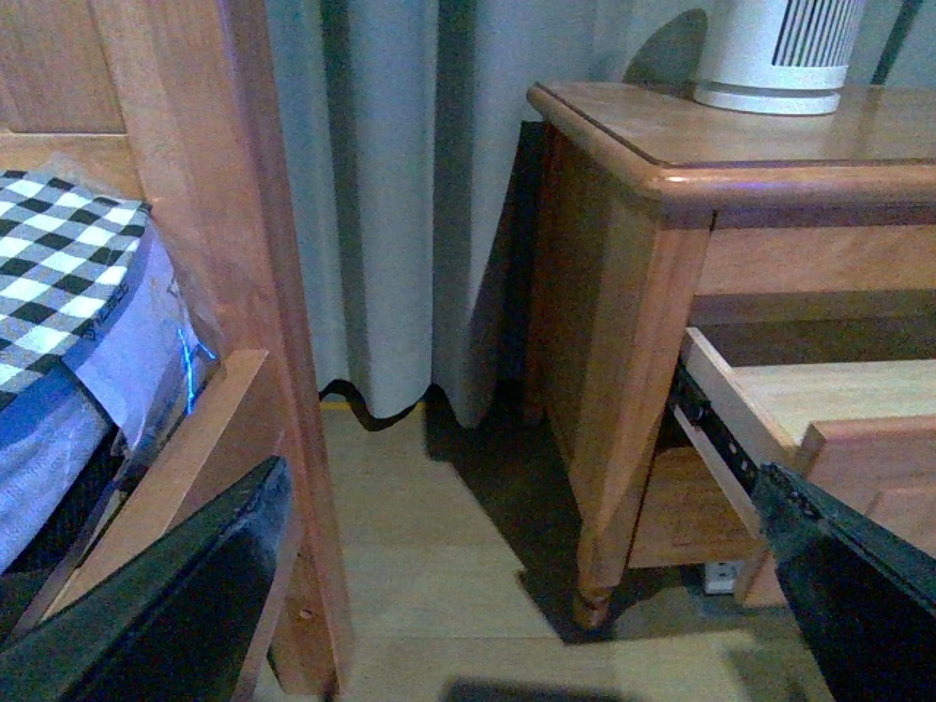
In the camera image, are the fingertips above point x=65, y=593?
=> Yes.
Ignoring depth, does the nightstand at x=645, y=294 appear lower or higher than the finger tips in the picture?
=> In the picture, the nightstand at x=645, y=294 appears higher than the finger tips.
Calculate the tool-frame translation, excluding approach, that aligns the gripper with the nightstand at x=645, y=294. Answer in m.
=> You'd move 0.113 meters to the right and 0.091 meters down.
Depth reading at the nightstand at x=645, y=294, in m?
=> It's about 0.396 meters away.
